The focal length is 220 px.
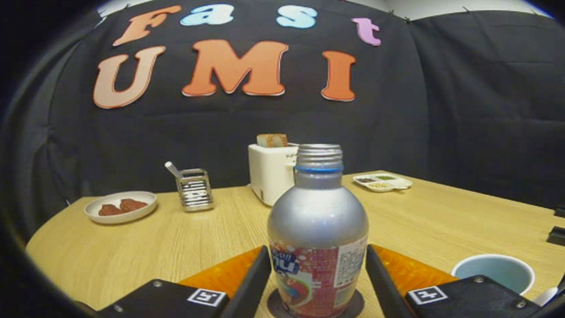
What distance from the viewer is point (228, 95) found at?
67.9 centimetres

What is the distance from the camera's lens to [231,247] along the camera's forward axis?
286mm

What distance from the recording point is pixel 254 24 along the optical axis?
2.178 feet

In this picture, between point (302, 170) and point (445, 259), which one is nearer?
point (302, 170)

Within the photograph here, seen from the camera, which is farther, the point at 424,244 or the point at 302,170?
the point at 424,244

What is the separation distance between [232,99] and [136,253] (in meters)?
0.578

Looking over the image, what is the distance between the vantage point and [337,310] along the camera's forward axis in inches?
5.15

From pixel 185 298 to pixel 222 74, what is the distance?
723mm

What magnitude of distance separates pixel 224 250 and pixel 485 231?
16.44 inches

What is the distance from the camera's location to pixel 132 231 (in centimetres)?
30.9

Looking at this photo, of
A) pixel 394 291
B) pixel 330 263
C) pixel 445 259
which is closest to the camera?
pixel 394 291

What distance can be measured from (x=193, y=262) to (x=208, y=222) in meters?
0.139

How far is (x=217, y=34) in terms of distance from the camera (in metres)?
0.636

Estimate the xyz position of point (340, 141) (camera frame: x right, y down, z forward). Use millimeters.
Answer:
(216, -76, 803)

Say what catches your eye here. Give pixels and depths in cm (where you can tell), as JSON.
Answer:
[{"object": "white toaster", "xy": [269, 171], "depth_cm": 46.7}, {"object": "dark round coaster", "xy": [353, 309], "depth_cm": 14.4}, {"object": "white plate", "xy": [119, 207]}, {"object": "pale blue cup", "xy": [494, 272]}, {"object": "silver bottle", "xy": [317, 238], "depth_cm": 11.2}, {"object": "small white tray", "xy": [384, 181]}]

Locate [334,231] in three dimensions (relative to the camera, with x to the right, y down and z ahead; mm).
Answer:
(28, 45, 112)

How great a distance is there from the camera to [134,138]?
61.2 centimetres

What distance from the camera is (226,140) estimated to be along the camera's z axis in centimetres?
69.5
